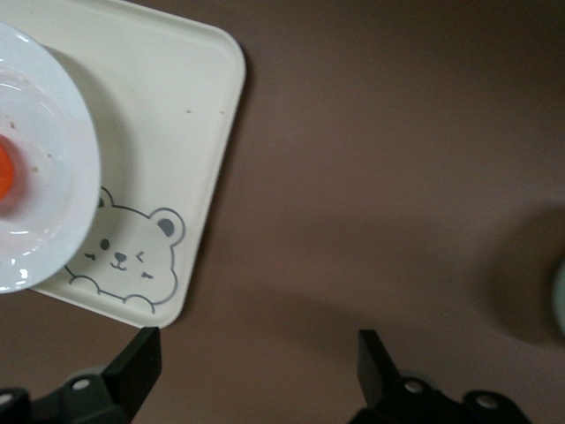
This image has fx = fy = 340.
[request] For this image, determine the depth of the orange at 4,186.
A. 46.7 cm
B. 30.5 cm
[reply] B
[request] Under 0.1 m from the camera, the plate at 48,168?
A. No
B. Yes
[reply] A
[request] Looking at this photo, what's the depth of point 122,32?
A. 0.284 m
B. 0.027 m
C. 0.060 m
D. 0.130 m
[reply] A
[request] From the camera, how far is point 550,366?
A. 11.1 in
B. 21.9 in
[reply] A
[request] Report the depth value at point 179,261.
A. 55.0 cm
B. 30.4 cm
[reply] B
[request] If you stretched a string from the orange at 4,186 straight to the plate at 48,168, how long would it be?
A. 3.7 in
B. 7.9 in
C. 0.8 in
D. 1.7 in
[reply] D
